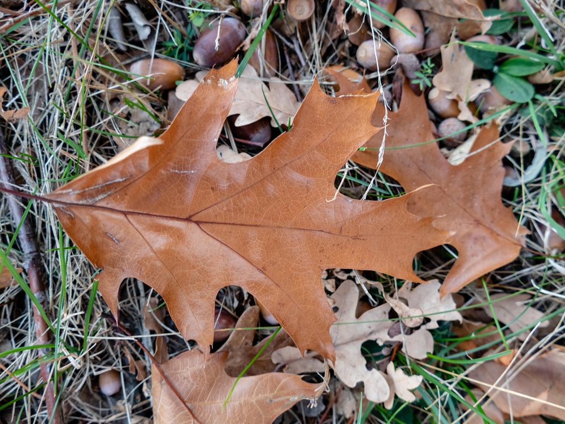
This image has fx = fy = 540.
Taking depth into account, pixel x=523, y=121 and the acorn at x=224, y=42 are 13cm apart.
From the viewpoint of this photo, the acorn at x=224, y=42 is 21cm away.
Pixel x=172, y=205 and the green grass blade at x=249, y=367 are 7cm apart.
